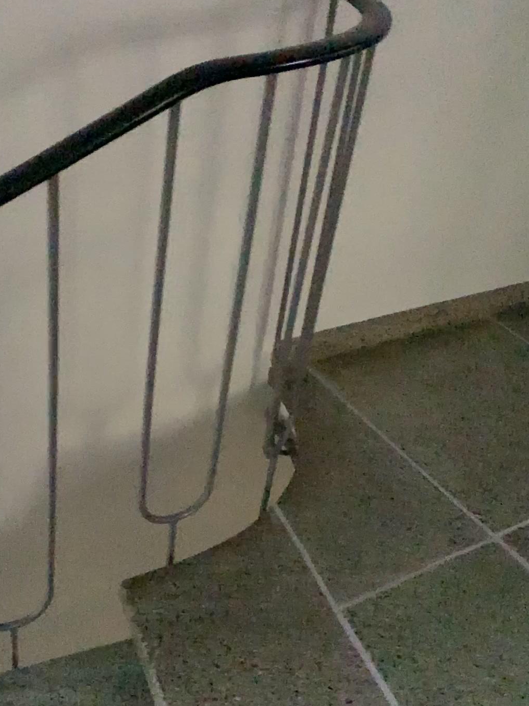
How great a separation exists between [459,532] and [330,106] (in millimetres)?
918

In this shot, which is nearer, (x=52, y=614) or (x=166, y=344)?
(x=166, y=344)

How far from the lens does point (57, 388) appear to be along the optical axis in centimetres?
164

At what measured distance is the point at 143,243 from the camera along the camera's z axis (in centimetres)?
171

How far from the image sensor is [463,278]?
7.91 feet

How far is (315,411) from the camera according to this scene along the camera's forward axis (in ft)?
6.64

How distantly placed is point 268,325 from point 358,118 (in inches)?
20.4

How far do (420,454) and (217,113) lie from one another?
878mm

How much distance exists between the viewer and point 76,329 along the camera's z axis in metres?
1.72

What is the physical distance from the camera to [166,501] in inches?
85.8

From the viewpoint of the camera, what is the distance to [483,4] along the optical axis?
1.90 metres

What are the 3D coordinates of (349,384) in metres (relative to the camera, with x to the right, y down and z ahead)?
(0.22, 0.08, 2.12)

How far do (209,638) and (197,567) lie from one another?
17 centimetres

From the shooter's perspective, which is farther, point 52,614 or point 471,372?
point 471,372

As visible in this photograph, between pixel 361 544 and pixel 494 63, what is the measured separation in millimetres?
1180

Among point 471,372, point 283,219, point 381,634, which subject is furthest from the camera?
point 471,372

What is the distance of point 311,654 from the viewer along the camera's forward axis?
4.67 ft

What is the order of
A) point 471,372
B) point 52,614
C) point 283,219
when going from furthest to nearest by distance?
point 471,372
point 52,614
point 283,219

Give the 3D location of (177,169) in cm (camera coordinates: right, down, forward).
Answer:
(-18, -38, 172)

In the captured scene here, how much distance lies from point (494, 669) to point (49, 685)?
0.79 m

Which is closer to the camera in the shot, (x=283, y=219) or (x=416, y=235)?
(x=283, y=219)

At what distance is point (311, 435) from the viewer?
1.96m

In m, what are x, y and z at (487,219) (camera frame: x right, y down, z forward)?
(0.61, -0.36, 2.32)
